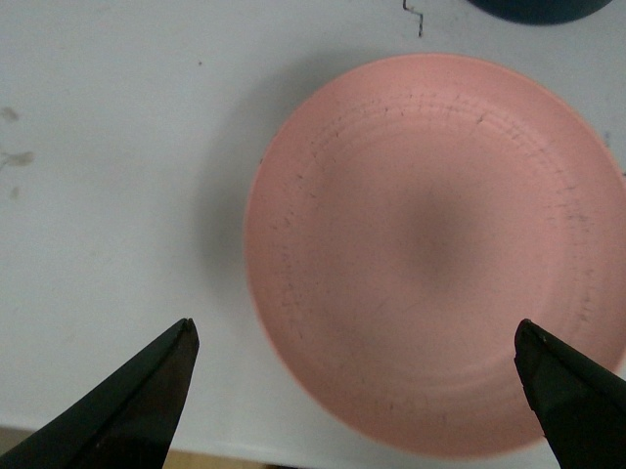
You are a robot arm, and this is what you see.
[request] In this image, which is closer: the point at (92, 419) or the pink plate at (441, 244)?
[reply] The point at (92, 419).
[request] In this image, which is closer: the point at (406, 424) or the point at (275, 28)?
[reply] The point at (406, 424).
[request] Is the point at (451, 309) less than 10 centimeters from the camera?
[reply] No.
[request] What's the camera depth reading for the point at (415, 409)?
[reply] 20.3 centimeters.
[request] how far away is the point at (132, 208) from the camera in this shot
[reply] 22.3 centimeters.
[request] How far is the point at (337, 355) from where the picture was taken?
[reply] 20.8 centimeters.
